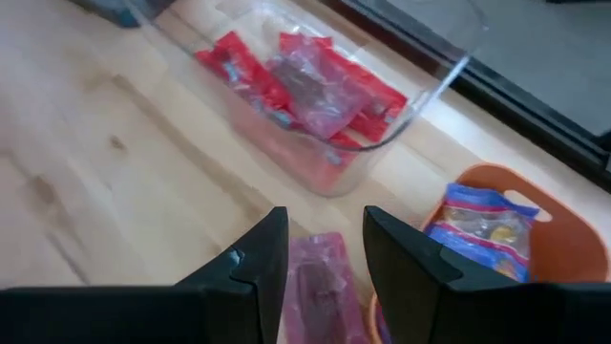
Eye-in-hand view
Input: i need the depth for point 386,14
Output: 34.2 centimeters
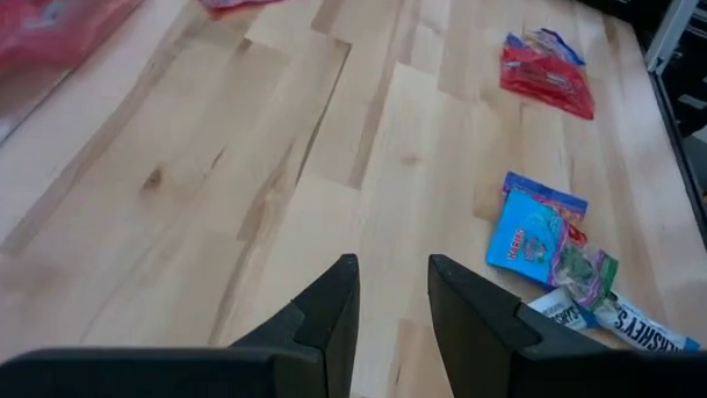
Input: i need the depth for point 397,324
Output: 22.7 centimeters
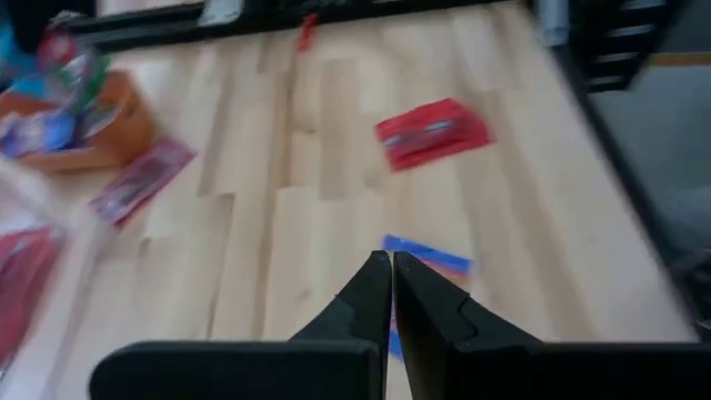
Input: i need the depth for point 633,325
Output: 25.7 centimeters
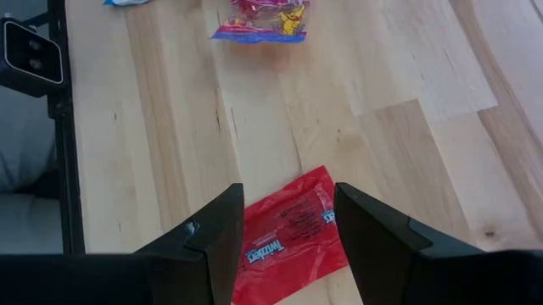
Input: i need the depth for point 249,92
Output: 21.3 centimeters
